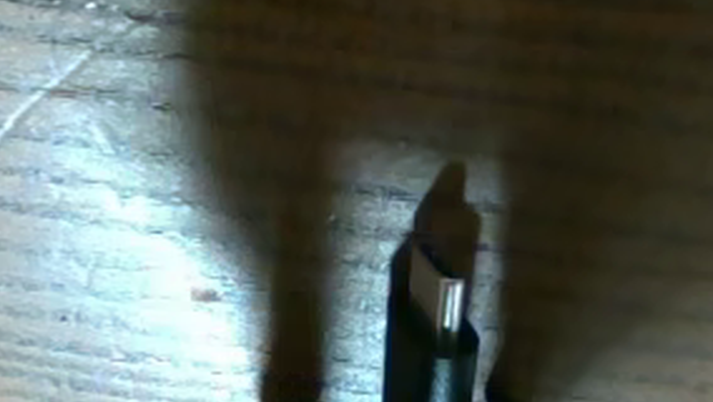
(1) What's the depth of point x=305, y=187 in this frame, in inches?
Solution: That's 3.1 in.
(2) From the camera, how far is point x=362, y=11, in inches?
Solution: 2.7 in.
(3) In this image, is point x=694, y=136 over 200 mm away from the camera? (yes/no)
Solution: No
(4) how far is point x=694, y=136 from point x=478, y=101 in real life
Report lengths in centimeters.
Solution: The distance is about 2.0 cm.
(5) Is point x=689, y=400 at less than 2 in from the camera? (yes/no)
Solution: No
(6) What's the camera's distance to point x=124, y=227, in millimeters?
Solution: Point x=124, y=227 sits about 82 mm away.
